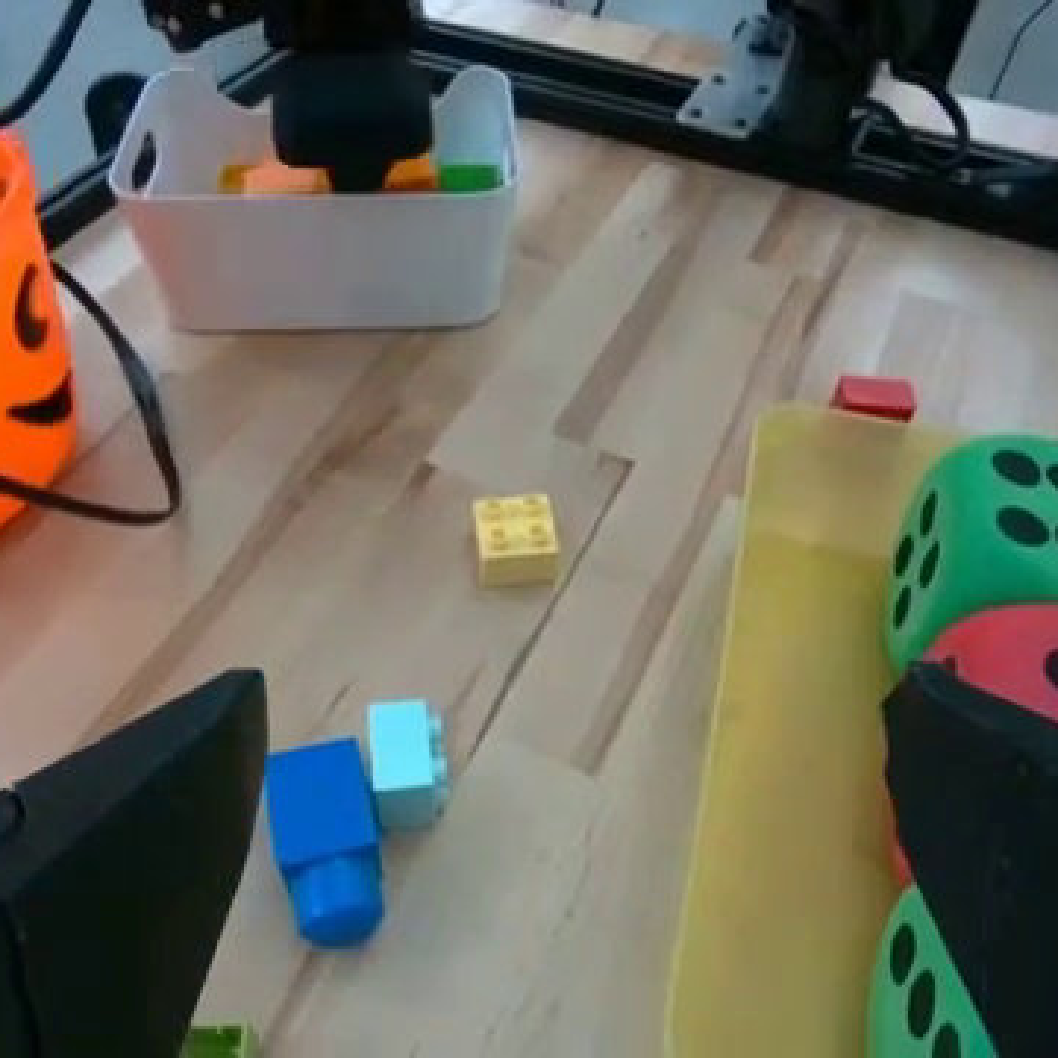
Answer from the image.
1. Does a rightward nudge carry the white bin at (271,263) away from the centre or toward the centre of the image?
Toward the centre.
2. To shove the six-dot green die at (1041,524) toward the middle of the image, which side of it do you press on, left or right?
Right.
